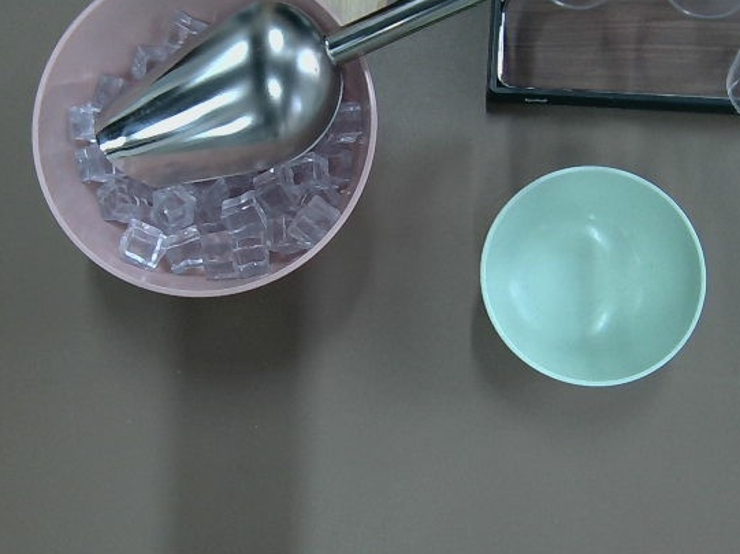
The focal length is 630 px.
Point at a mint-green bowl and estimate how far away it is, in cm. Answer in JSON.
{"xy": [595, 267], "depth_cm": 43.4}
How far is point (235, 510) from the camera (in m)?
0.436
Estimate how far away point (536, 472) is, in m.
0.431
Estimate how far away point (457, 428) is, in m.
0.436
